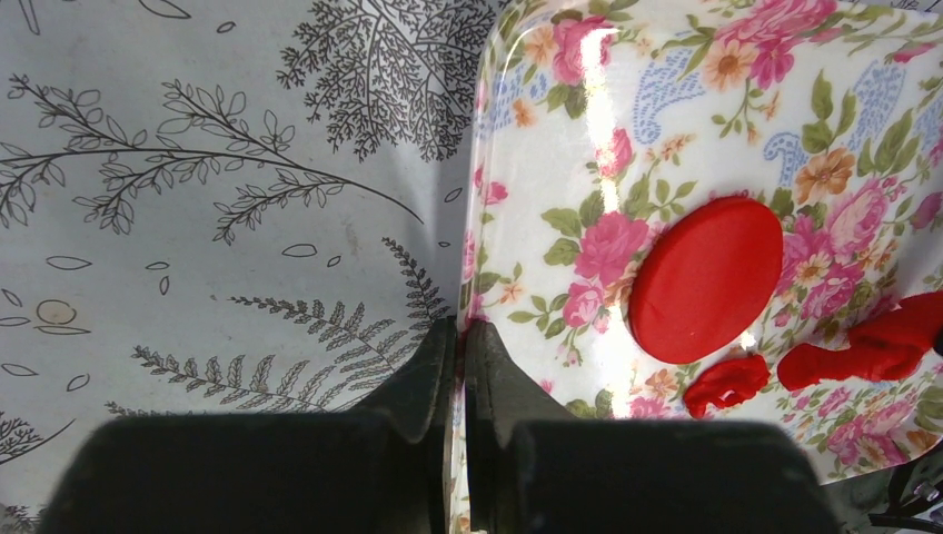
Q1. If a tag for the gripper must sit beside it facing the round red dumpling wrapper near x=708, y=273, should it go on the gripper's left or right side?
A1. right

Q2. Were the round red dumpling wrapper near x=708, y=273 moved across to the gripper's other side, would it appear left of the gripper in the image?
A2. yes

